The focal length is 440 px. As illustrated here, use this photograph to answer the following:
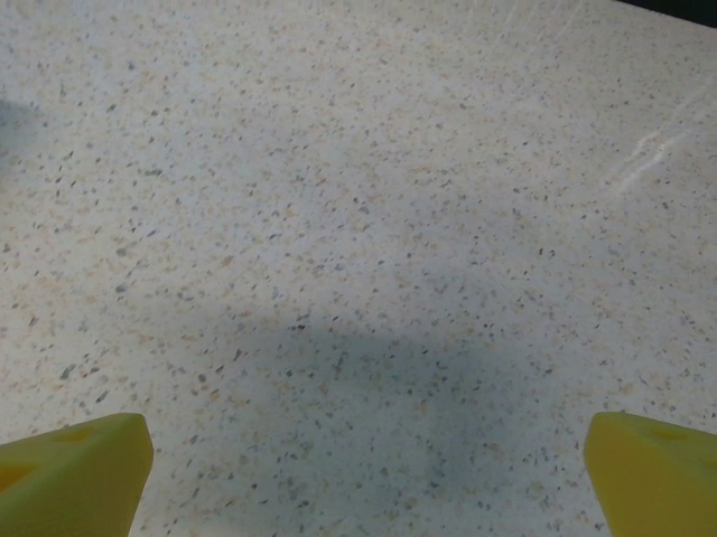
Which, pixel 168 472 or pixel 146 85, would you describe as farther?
pixel 146 85

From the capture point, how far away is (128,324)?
171 mm

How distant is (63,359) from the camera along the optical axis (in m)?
0.161

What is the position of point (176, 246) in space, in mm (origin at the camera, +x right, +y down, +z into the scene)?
(-80, -12, 191)

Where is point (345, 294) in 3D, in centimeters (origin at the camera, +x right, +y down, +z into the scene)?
(-0.6, 1.0, 19.5)

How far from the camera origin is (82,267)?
0.178 meters

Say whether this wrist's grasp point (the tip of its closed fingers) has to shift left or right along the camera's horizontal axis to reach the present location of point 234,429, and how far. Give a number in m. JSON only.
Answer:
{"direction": "left", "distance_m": 0.048}

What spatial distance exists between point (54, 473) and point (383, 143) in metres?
0.212

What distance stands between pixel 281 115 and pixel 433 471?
0.190 metres

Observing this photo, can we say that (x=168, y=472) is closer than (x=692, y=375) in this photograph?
Yes

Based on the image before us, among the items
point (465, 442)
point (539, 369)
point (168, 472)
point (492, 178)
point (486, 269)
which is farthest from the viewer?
point (492, 178)

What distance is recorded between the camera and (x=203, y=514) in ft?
0.482

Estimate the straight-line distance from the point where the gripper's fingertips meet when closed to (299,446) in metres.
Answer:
0.080

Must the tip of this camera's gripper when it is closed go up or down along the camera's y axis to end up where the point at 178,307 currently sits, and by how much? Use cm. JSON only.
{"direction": "up", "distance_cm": 2.1}

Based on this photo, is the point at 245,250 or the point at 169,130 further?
the point at 169,130

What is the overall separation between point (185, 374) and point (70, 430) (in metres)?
0.085

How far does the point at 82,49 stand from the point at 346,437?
243 mm

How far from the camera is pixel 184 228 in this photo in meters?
0.196

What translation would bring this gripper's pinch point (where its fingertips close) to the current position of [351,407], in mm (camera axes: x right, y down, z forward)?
(-5, 19, 80)

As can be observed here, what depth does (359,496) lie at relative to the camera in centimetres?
15.9

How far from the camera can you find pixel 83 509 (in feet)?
0.243

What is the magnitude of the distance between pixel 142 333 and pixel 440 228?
5.67 inches

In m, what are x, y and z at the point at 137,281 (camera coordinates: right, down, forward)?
(-0.092, 0.003, 0.180)

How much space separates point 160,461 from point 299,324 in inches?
2.78

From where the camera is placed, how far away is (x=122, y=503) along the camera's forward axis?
0.086 metres

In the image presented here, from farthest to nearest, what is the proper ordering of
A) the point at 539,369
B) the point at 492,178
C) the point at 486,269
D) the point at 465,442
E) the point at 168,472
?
the point at 492,178, the point at 486,269, the point at 539,369, the point at 465,442, the point at 168,472

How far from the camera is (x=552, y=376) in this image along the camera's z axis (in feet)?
0.643
